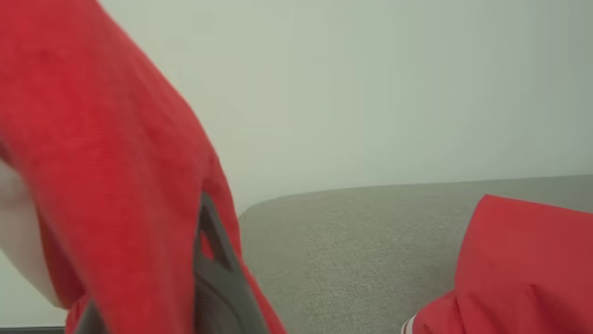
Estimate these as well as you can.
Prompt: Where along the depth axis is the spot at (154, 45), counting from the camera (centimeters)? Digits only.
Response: 56.0

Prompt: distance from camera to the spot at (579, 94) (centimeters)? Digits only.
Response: 68.4

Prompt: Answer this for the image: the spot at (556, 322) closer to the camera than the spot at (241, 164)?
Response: Yes.

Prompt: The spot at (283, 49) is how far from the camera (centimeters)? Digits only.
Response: 59.3

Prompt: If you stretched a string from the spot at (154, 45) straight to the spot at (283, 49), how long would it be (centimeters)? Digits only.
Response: 16.9

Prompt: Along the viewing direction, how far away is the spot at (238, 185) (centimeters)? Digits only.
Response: 65.5

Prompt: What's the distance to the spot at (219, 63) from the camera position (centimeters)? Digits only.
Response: 58.4

